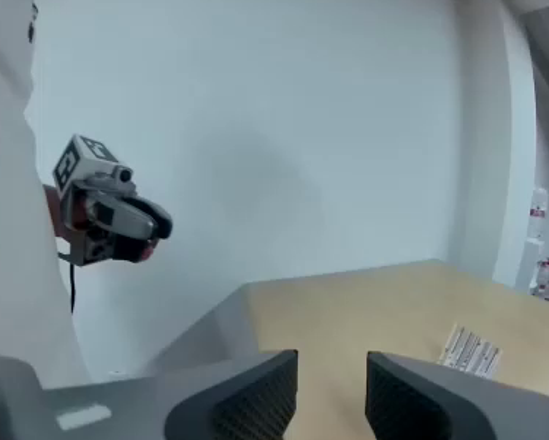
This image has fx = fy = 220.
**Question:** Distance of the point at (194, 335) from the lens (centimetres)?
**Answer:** 76.4 cm

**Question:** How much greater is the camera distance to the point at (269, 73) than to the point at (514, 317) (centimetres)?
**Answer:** 36.2 cm

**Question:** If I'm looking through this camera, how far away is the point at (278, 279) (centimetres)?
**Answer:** 79.6 cm

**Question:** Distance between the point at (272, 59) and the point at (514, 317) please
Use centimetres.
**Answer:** 113.4 cm

